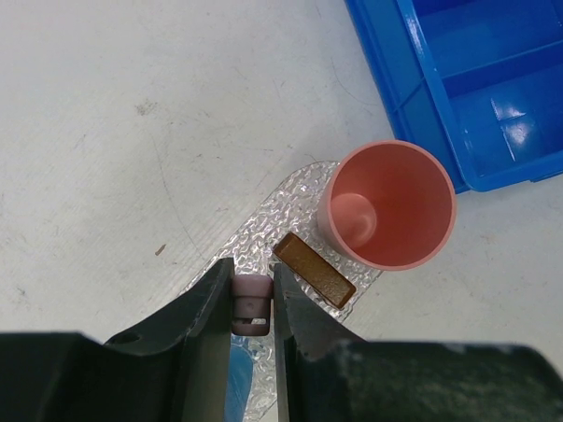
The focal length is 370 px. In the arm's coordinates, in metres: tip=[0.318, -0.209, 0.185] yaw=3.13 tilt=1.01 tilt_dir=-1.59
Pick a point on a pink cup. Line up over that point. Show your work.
Pink cup: pixel (386, 214)
Where the gripper would land: (252, 270)
Offset right in the picture ≈ 0.105 m
Offset up in the picture ≈ 0.049 m
Picture right, in the arm's axes = (cos(yaw), sin(yaw)) = (cos(3.13), sin(3.13)) = (-1.000, 0.012)
Picture up, in the arm's axes = (-sin(yaw), cos(yaw)) = (-0.012, -1.000)
Move = offset right × picture right + offset up × picture up = 0.105 × (-1.000, 0.012) + 0.049 × (-0.012, -1.000) = (-0.106, -0.048) m
Goal = tip + move = (0.318, -0.209) + (-0.106, -0.048) = (0.212, -0.257) m
Distance to move = √((-0.106)² + (-0.048)²) = 0.116 m
Lined up to begin with (within 0.02 m)? 0.116 ≥ 0.02, so no
